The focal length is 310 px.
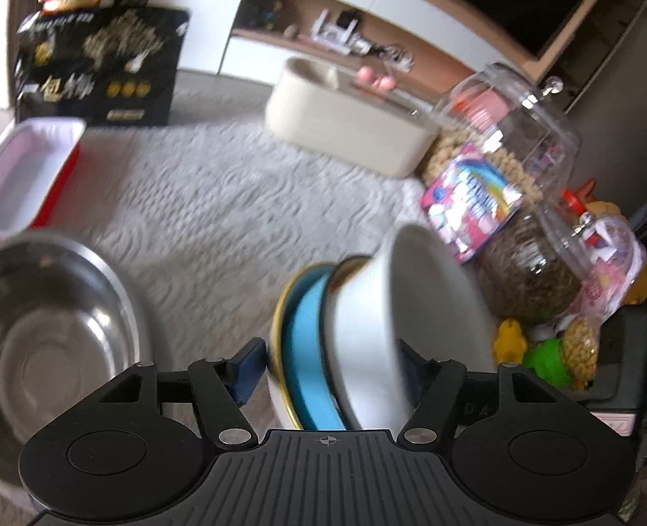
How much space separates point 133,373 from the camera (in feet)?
0.26

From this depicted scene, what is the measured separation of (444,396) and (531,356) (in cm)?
36.6

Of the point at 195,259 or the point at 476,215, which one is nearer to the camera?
the point at 195,259

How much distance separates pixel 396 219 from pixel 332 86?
210 mm

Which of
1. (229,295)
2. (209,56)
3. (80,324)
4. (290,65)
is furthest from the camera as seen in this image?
(209,56)

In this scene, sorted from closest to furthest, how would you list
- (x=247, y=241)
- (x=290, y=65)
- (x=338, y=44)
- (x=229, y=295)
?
1. (x=229, y=295)
2. (x=247, y=241)
3. (x=290, y=65)
4. (x=338, y=44)

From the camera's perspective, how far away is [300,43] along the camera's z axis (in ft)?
4.28

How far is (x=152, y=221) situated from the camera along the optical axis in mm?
267

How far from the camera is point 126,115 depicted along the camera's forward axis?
0.30 m

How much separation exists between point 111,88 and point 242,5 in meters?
1.34

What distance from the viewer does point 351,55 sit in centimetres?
148.4

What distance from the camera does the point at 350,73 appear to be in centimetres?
42.7

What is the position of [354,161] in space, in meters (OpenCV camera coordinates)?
(0.045, -0.148, 0.444)

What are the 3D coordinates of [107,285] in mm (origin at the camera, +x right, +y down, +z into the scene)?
(-135, 14, 164)

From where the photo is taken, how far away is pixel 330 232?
0.35 meters

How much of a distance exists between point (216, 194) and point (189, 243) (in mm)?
73

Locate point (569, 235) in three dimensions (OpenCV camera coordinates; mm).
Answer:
(320, -37, 317)

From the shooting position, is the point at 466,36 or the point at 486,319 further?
the point at 466,36

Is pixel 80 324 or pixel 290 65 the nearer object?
pixel 80 324

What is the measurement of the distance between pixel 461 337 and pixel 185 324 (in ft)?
0.65

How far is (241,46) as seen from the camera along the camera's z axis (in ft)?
4.06

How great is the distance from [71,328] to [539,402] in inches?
10.61

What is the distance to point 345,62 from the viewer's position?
1.40 m
